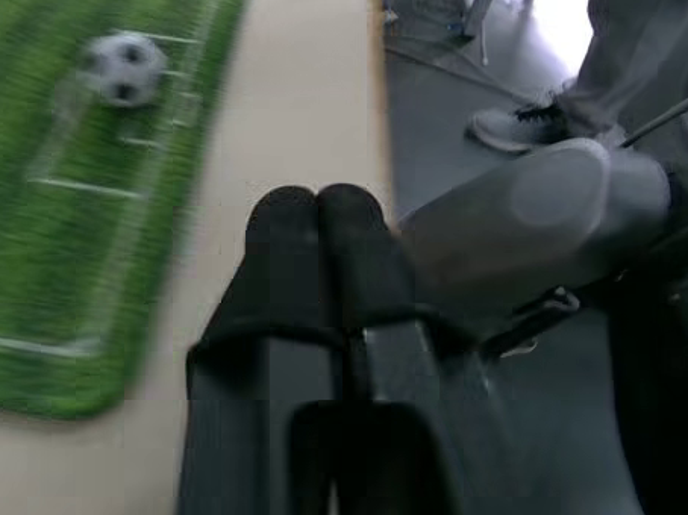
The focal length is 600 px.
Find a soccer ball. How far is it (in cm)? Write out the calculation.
Position in the image: (126, 64)
Endpoints: (87, 70), (164, 70)
Span in pixels = 164 - 87 = 77 px
Physical span: about 2.5 cm
Depth = focal length * physical span / span in pixels = 600 * 2.5 / 77 = 19.5 cm
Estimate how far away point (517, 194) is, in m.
0.370
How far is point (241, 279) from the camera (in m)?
0.077
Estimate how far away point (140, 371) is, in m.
0.132
